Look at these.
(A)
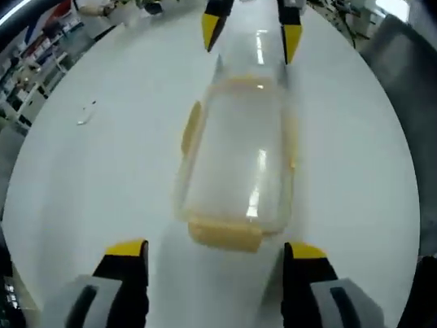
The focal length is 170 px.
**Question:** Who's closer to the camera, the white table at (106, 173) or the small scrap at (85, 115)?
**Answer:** The nearer one is the white table.

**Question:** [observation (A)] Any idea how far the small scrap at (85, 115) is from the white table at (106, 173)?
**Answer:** About 19.1 cm apart.

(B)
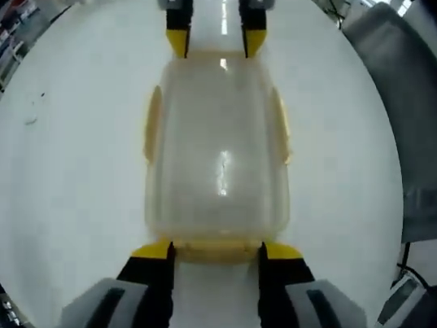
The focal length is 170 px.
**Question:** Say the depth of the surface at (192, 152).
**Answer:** The depth is 13.8 cm.

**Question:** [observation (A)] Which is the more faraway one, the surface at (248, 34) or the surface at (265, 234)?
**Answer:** The surface at (248, 34) is more distant.

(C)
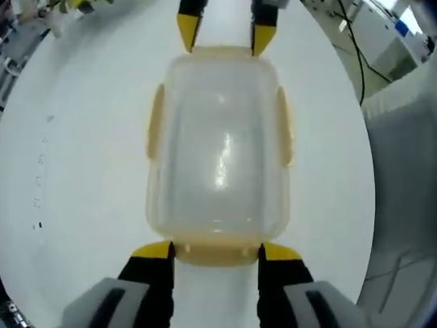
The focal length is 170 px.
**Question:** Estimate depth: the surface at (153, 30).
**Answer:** Estimated at 25.3 cm.

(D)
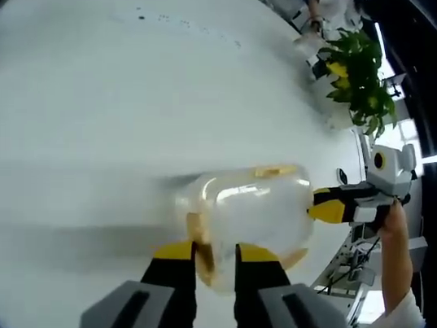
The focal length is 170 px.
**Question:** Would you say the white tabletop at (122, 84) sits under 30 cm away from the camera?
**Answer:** yes

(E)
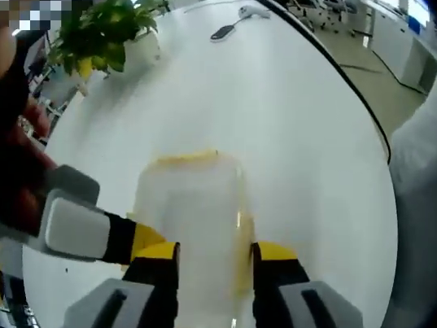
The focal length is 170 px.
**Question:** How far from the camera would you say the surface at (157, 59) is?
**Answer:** 41.0 cm from the camera.

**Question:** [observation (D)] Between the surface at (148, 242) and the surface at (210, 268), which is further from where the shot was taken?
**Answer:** The surface at (148, 242) is farther.

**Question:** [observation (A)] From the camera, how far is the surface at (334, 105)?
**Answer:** 18.4 cm from the camera.

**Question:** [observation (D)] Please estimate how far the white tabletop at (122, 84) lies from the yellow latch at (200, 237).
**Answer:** About 18.2 cm apart.

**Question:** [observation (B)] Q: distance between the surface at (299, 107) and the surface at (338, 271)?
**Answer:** Somewhere around 17.2 cm.

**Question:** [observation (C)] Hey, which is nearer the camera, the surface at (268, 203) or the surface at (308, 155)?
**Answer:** The surface at (268, 203) is nearer the lens.

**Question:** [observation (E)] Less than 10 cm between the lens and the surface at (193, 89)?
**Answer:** no

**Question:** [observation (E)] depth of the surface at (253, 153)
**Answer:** The camera is 22.3 cm from the surface at (253, 153).

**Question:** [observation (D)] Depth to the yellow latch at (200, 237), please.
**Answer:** 10.7 cm.

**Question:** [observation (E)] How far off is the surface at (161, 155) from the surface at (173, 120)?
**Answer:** Looks like 6.9 cm.

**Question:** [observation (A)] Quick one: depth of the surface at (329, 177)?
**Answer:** Estimated at 14.9 cm.

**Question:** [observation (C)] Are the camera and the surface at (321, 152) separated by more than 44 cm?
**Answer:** no

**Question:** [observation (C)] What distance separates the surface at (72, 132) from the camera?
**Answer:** I'd estimate 20.3 cm.

